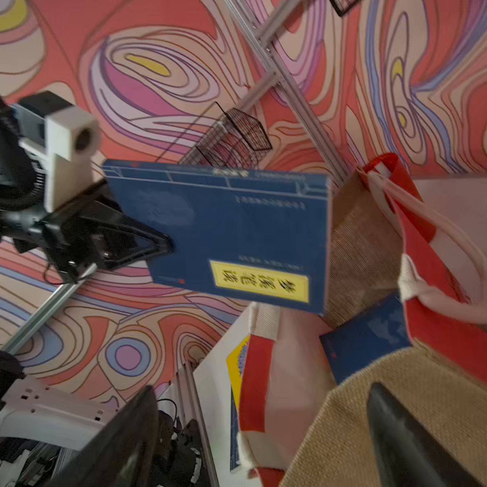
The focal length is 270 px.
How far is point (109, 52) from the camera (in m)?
0.622
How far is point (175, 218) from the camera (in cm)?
24.2
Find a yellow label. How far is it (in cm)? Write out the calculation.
Pixel: (243, 278)
Edges: (212, 272), (308, 289)
Span in pixels = √((308 − 212)² + (289 − 272)²) = 97 px
Physical span ≈ 9.2 cm
Depth = focal length × physical span / span in pixels = 270 × 9.2 / 97 = 25.6 cm
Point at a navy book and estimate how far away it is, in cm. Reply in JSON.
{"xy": [246, 222], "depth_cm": 22.0}
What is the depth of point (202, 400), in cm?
64.6
